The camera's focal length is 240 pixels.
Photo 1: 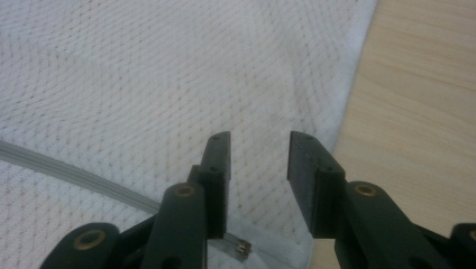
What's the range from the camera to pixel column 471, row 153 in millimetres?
Its depth is about 146 mm.
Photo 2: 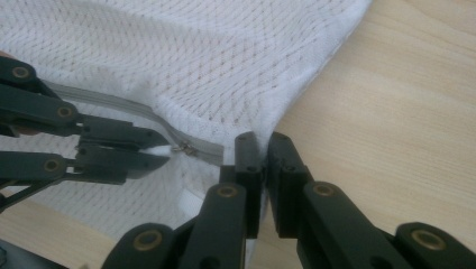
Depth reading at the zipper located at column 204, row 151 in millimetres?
Somewhere near 142 mm.
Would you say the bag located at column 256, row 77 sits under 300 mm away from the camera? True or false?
True.
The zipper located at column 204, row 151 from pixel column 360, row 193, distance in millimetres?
Estimated: 101 mm.
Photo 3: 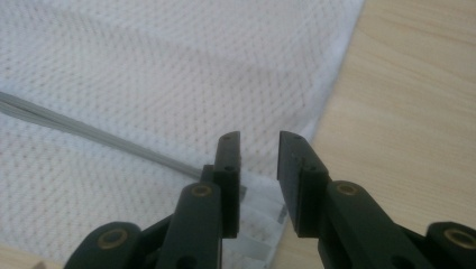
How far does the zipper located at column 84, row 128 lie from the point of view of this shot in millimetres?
It's roughly 165 mm from the lens.
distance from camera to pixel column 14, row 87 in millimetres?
Around 170 mm.
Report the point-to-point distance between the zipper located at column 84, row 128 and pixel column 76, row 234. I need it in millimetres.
Roughly 71 mm in a straight line.
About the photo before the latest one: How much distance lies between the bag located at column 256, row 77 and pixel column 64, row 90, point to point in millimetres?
My estimate is 138 mm.
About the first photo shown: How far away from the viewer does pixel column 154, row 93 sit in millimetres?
Approximately 166 mm.
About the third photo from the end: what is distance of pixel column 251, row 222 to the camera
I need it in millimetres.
Maybe 138 mm.
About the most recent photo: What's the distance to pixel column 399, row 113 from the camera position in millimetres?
It's 163 mm away.
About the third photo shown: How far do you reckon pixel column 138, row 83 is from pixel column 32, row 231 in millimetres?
About 123 mm.
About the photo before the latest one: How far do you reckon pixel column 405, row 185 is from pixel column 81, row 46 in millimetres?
About 238 mm, straight-line.
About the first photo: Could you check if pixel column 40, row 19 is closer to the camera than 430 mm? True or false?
True.
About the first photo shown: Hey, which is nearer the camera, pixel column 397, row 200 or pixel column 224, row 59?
Pixel column 397, row 200 sits closer.
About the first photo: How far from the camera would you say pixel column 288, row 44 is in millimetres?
Maybe 175 mm.
